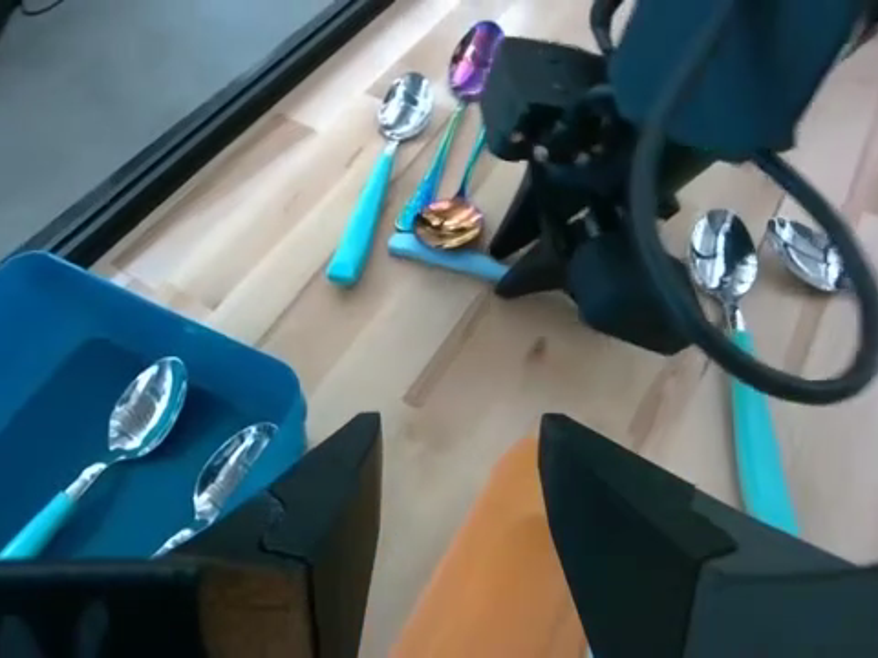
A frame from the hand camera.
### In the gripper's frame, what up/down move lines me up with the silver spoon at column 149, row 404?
3.4 inches down

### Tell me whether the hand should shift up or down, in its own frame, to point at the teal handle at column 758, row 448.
down

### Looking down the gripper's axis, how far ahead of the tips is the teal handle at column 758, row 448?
6.2 inches

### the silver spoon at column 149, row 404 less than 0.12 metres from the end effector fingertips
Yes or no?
no

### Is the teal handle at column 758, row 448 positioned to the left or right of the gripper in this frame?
right

